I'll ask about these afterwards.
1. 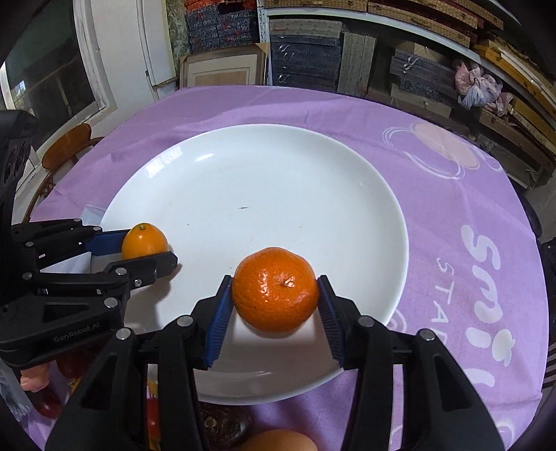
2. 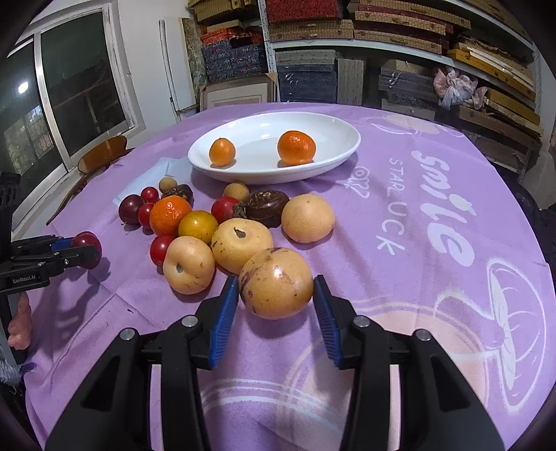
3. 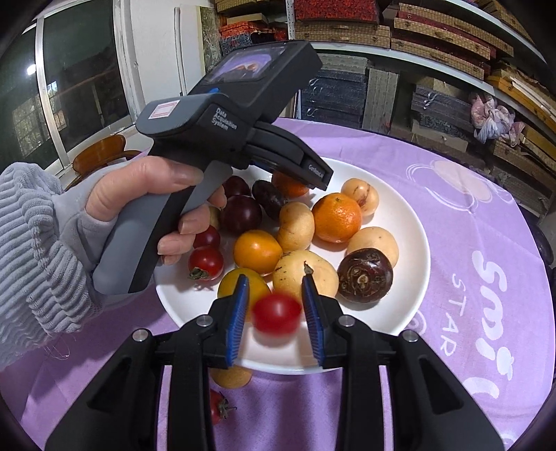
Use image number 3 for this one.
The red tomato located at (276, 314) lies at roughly 112 mm from the camera.
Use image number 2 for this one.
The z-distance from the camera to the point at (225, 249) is 148 mm.
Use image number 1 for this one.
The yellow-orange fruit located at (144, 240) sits 128 mm from the camera.
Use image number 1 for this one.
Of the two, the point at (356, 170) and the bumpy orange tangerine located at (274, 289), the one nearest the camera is the bumpy orange tangerine located at (274, 289).
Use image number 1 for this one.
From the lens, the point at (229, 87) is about 468 mm away.
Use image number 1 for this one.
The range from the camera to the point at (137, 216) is 182 mm.
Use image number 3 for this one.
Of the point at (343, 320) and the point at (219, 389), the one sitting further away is the point at (219, 389).
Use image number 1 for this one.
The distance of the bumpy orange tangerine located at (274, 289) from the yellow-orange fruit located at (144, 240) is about 96 mm.
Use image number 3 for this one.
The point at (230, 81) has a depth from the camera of 112 mm.
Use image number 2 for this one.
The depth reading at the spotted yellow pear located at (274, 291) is 107 mm.
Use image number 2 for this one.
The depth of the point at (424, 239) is 167 mm.
